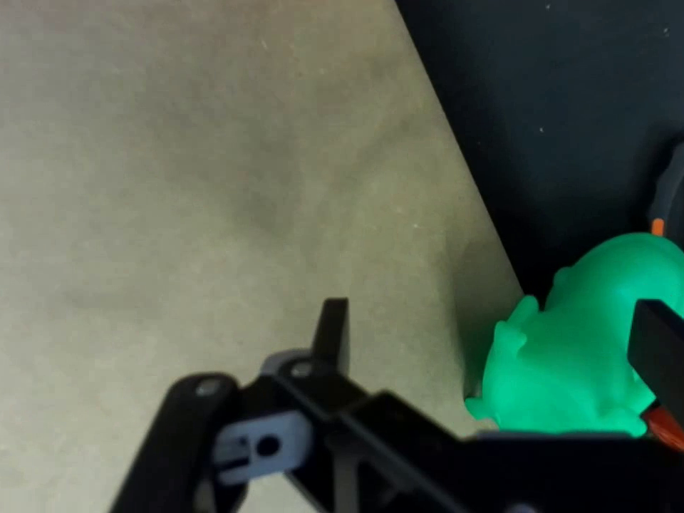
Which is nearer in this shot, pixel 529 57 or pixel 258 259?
pixel 258 259

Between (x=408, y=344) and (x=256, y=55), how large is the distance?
0.146 meters

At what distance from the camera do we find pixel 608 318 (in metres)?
0.242

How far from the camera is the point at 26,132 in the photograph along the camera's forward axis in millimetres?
170

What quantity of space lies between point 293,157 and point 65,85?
0.084 m

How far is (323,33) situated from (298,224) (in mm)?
92

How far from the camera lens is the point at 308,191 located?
22.7 cm

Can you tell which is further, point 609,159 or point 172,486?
point 609,159

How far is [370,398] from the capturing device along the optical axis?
0.097 metres

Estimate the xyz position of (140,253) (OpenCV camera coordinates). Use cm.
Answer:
(-6.8, -0.1, 18.5)

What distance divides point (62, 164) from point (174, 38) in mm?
63

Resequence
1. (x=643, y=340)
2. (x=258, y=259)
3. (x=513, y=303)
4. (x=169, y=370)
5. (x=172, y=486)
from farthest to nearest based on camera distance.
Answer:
(x=513, y=303), (x=258, y=259), (x=169, y=370), (x=643, y=340), (x=172, y=486)

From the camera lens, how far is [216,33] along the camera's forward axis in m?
0.210

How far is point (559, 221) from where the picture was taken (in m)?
0.306

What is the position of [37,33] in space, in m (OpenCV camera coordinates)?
(-0.095, -0.070, 0.175)

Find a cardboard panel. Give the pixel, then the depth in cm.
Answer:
(214, 179), 20.3 cm

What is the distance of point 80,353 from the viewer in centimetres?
17.2

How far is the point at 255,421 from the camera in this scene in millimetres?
112
